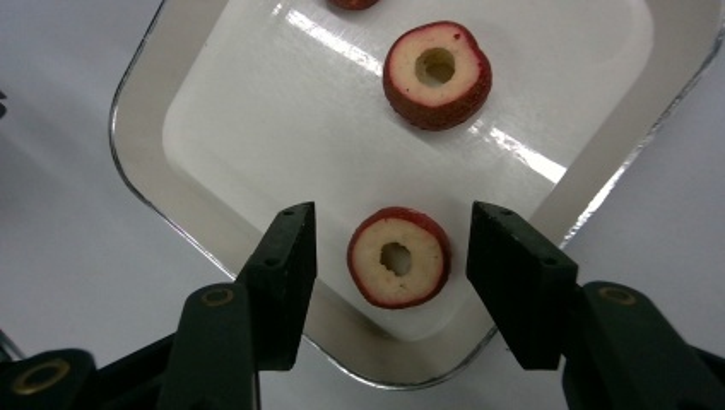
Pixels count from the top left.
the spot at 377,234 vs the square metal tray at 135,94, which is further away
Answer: the square metal tray at 135,94
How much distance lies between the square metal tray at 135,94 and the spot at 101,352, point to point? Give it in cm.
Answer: 11.3 centimeters
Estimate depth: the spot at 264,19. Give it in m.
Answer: 0.137 meters
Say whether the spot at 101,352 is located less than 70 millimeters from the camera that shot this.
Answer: no
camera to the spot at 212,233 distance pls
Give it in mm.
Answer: 135 millimeters
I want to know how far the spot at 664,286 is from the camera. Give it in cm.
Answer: 10.9 centimeters
